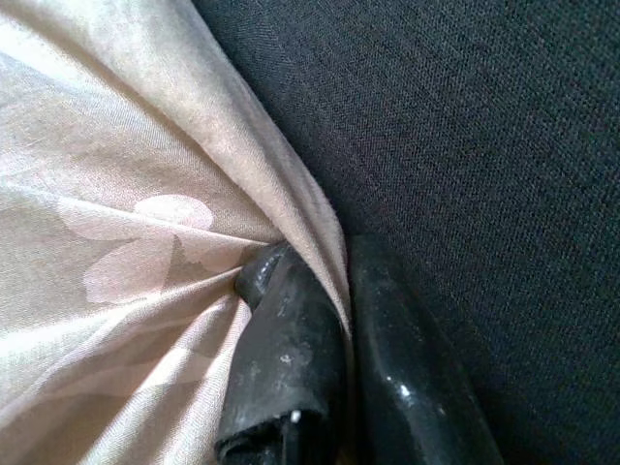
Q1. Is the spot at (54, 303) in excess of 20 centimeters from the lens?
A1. no

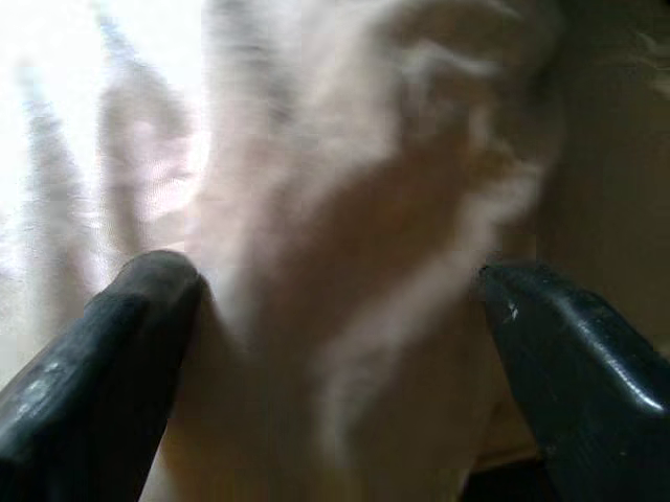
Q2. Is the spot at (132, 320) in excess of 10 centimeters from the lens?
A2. no

